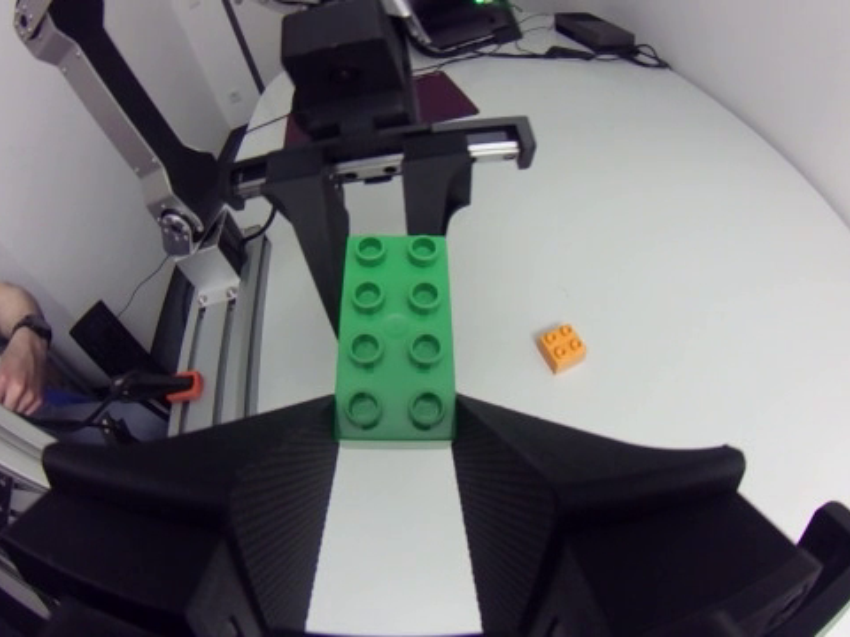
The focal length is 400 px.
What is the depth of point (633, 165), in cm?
47.1
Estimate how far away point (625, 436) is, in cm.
27.5
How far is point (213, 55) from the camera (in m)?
2.11
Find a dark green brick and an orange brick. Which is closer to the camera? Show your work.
Dark green brick: pixel (397, 337), depth: about 11.3 cm
Orange brick: pixel (562, 347), depth: about 31.5 cm
Compare the depths: 11.3 < 31.5
Closer: dark green brick
